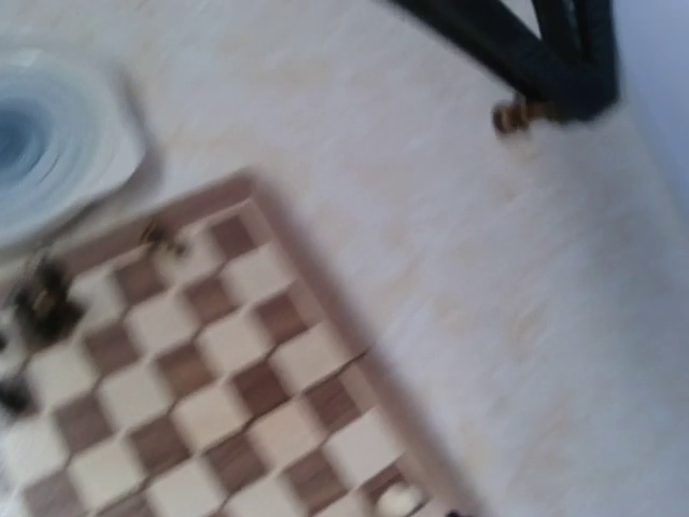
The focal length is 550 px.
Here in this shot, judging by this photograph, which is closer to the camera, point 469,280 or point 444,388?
point 444,388

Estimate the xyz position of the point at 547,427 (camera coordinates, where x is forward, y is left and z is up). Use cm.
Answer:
(34.1, -13.7, -11.1)

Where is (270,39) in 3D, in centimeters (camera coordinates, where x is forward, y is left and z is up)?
(44.7, 5.8, 18.7)

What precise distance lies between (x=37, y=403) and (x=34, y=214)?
127 mm

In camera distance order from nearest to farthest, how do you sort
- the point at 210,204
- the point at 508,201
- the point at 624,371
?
the point at 210,204
the point at 624,371
the point at 508,201

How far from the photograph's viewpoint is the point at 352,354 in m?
0.31

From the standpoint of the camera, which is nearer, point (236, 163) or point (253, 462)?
point (253, 462)

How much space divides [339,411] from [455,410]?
0.276 feet

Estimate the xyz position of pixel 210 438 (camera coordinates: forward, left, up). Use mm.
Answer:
(275, 67, -94)

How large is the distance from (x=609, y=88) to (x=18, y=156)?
357mm

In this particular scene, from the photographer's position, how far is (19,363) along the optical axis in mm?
271

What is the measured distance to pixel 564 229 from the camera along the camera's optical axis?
1.365 ft

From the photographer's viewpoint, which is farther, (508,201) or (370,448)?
(508,201)

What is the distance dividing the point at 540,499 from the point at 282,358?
0.19 m

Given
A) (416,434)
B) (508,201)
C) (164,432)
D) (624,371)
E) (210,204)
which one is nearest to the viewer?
(164,432)

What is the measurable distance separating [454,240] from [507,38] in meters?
0.26

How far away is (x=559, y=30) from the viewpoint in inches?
6.22

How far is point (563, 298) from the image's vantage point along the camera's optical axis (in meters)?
0.39

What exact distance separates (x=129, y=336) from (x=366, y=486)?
15.2 cm

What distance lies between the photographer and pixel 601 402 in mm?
356

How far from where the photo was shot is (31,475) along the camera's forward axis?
0.25m

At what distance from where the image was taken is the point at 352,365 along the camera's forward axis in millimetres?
308

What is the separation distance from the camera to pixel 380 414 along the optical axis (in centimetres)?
29.8
